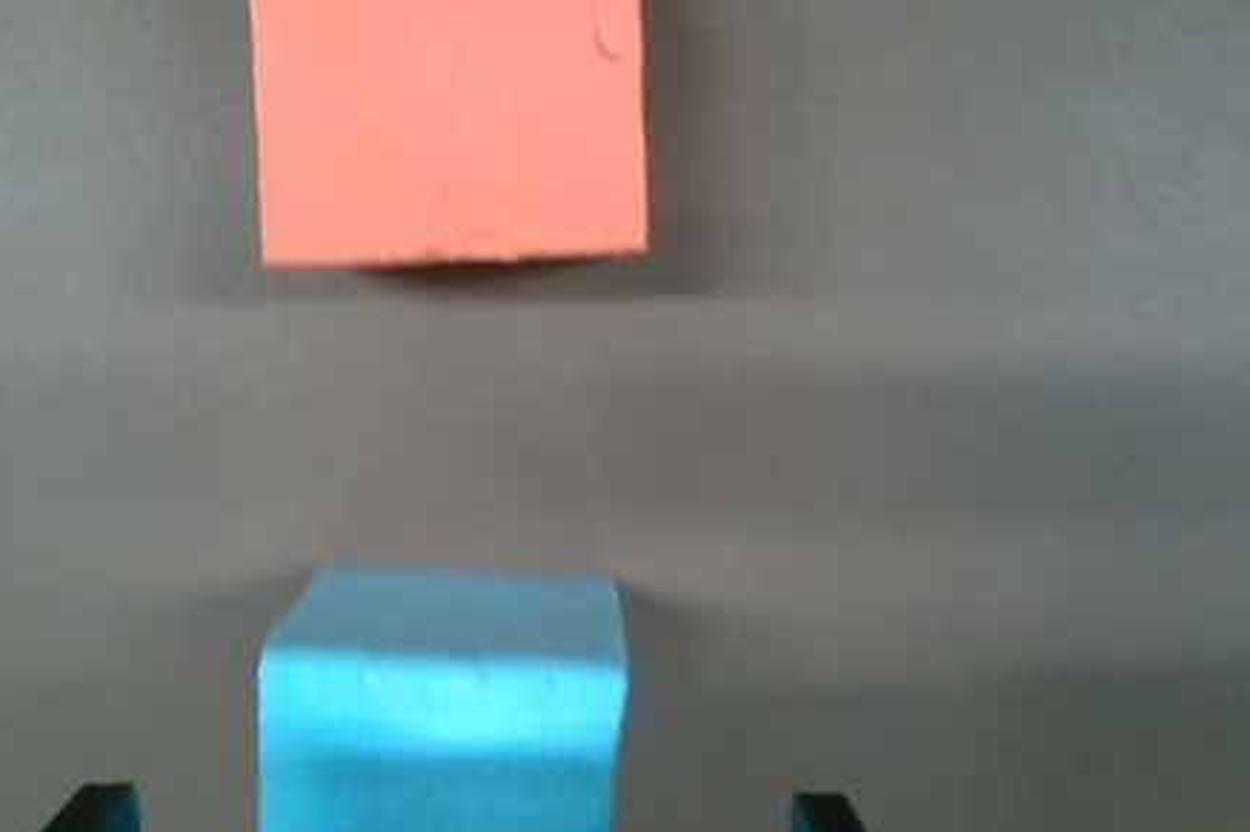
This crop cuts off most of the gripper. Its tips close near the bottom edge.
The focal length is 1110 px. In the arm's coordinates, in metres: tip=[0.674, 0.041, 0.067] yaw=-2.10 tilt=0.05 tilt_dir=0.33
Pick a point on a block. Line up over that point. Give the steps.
Block: at (441, 707)
Spot straight below the gripper: (483, 774)
Error right in the picture ~ -0.007 m
Error up in the picture ~ 0.011 m
Picture right, in the arm's axes = (cos(yaw), sin(yaw)) = (cos(-2.10), sin(-2.10)) = (-0.505, -0.863)
Picture up, in the arm's axes = (-sin(yaw), cos(yaw)) = (0.863, -0.505)
Move = error right * picture right + error up * picture up = -0.007 * (-0.505, -0.863) + 0.011 * (0.863, -0.505) = (0.013, 0.000) m
Goal = tip + move = (0.674, 0.041) + (0.013, 0.000) = (0.687, 0.041) m
Distance to move = sqrt(0.013**2 + 0.000**2) = 0.013 m
Already lined up (within 0.02 m)? 0.013 < 0.02, so yes
